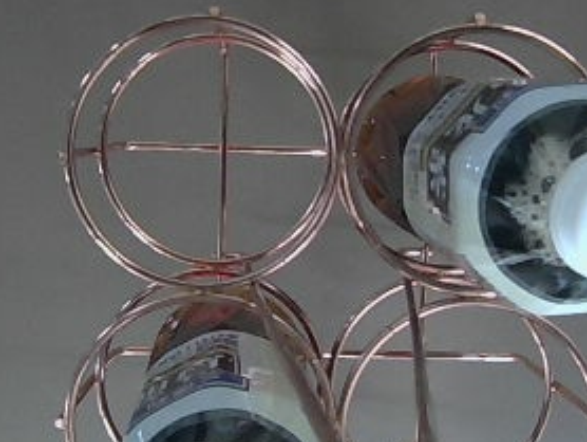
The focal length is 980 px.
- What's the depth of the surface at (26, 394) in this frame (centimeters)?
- 52.0 cm
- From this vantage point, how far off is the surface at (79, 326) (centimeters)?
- 51.4 cm
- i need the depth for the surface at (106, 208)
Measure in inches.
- 19.9 in
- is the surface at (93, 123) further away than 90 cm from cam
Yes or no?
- no
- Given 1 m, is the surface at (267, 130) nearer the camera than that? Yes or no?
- yes
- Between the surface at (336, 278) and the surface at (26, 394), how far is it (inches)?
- 6.9 in
